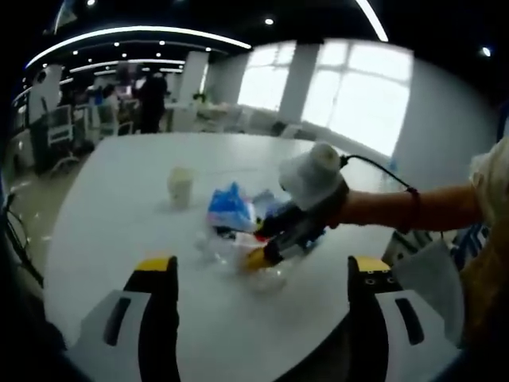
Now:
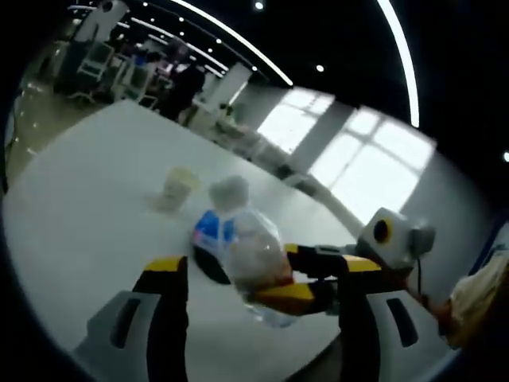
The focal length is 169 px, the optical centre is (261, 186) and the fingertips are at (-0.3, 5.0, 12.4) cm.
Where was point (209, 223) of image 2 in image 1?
[220, 201]
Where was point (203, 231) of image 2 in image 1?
[216, 210]
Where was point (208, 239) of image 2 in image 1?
[223, 215]
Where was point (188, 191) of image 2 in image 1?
[190, 184]
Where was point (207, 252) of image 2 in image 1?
[225, 227]
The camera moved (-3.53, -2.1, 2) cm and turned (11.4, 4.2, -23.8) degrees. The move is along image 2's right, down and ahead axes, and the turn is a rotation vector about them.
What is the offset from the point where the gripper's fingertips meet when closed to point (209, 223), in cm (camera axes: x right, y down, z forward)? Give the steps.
In image 1: (220, 201)
Lens distortion: too large to triangulate
Estimated depth ≈ 33.9 cm
Right of the camera ≈ -10.9 cm
Down from the camera ≈ 7.7 cm
From the fingertips = (right, down, depth) - fingertips = (-10.9, 7.7, 33.9) - (-0.3, 5.0, 12.4) = (-10.6, 2.7, 21.5) cm
Between the fingers? no
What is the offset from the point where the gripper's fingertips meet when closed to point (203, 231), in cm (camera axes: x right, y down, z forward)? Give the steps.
In image 1: (216, 210)
Lens distortion: too large to triangulate
Estimated depth ≈ 30.4 cm
Right of the camera ≈ -11.2 cm
Down from the camera ≈ 8.6 cm
From the fingertips = (right, down, depth) - fingertips = (-11.2, 8.6, 30.4) - (-0.3, 5.0, 12.4) = (-10.9, 3.6, 18.0) cm
Between the fingers? no
